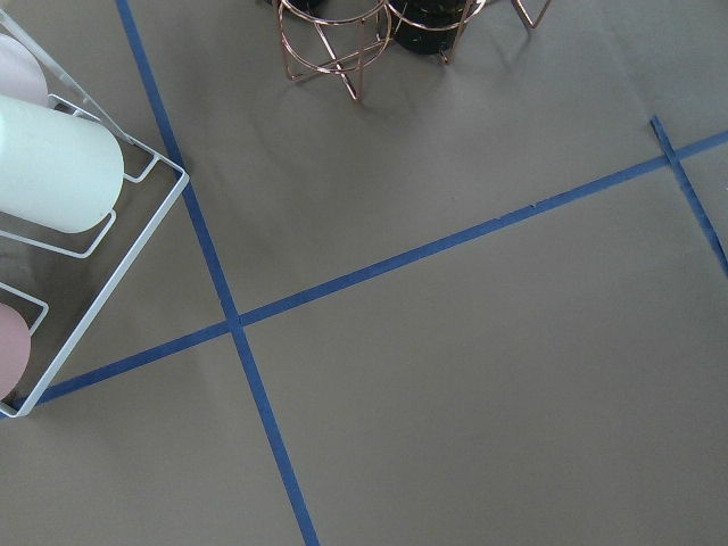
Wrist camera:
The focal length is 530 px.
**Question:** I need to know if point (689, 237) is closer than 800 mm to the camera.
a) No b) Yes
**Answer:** b

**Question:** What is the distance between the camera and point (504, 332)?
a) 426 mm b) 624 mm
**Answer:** a

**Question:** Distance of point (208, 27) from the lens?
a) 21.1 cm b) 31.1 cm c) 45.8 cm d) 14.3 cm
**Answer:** c

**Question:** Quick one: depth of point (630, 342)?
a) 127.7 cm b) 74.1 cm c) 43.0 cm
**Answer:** c

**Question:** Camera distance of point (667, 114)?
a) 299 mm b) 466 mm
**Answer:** b

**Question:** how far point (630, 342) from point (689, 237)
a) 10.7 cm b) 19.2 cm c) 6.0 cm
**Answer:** a

